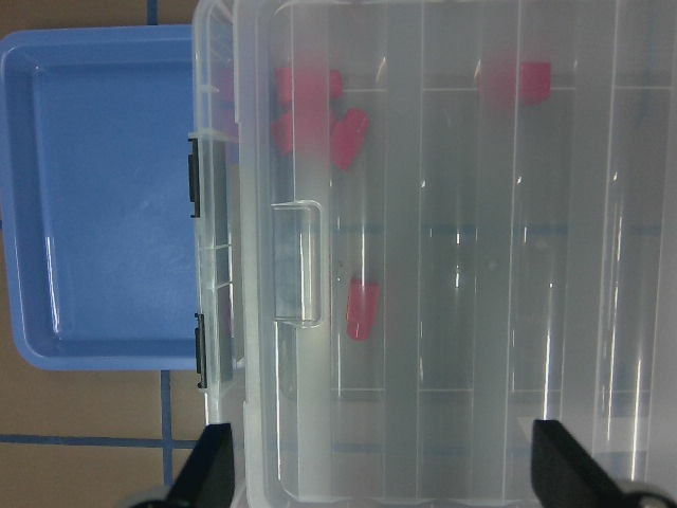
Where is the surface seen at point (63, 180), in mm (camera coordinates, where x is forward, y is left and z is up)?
(496, 281, 76)

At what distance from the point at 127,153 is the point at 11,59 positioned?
0.132m

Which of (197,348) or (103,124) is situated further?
(103,124)

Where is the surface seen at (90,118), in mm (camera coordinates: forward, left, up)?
(487, 250, 137)

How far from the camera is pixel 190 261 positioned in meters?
0.502

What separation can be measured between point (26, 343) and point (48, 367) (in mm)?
32

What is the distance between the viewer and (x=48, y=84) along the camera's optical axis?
19.08 inches

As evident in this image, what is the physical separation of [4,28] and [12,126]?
4.03 inches

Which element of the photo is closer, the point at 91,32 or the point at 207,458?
the point at 207,458

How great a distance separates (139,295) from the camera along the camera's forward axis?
507 millimetres

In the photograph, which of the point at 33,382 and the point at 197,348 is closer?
the point at 197,348

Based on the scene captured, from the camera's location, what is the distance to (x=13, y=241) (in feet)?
1.564

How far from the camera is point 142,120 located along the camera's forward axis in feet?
1.595

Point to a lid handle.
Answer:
(296, 265)

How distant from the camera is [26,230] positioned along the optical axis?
0.486m

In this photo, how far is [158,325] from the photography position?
51.0cm

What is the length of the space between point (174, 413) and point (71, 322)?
0.470 ft

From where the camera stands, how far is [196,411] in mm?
521
